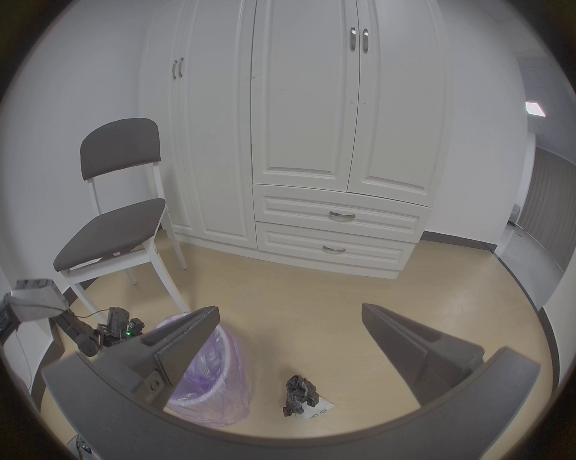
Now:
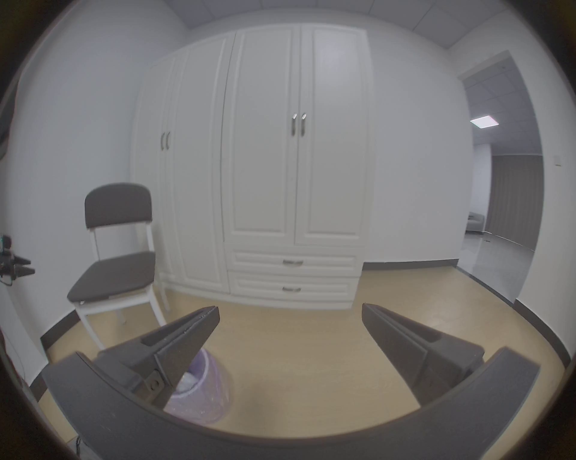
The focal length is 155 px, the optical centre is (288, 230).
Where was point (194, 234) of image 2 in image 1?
[214, 176]
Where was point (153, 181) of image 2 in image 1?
[164, 117]
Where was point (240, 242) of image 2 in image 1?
[274, 185]
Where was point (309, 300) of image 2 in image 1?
[351, 265]
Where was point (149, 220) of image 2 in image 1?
[157, 161]
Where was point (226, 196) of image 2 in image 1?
[257, 123]
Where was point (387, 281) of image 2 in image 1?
[430, 253]
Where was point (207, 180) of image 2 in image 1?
[231, 104]
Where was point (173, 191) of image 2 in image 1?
[189, 125]
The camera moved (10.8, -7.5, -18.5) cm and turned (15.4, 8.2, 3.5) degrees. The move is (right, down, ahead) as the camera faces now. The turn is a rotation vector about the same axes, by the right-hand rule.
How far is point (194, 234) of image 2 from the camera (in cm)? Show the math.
In image 1: (214, 176)
Lens distortion: too large to triangulate
Estimated depth ≈ 85.4 cm
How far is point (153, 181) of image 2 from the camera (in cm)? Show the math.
In image 1: (164, 117)
Lens distortion: too large to triangulate
Estimated depth ≈ 78.4 cm
